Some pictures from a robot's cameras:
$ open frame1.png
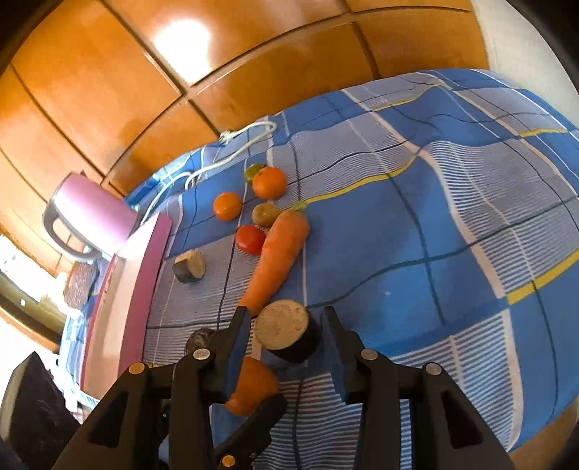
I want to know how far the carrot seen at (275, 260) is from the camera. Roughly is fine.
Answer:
about 7 inches
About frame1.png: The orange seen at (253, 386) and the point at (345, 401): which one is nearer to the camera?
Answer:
the point at (345, 401)
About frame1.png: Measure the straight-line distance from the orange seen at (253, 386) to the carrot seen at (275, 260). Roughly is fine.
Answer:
about 4 inches
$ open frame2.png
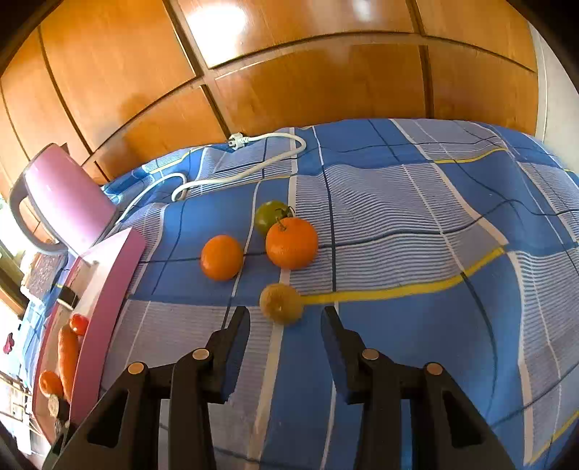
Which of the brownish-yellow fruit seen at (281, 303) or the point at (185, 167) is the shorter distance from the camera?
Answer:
the brownish-yellow fruit seen at (281, 303)
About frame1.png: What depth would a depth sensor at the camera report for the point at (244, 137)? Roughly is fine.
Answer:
about 15 inches
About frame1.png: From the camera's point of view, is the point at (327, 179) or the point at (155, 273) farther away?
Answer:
the point at (155, 273)
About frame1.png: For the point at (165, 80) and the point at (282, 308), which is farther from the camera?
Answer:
the point at (165, 80)
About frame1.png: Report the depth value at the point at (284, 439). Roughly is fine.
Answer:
about 4 inches
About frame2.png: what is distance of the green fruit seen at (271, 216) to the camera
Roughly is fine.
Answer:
about 7 inches
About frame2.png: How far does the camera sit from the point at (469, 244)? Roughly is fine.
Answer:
about 5 inches
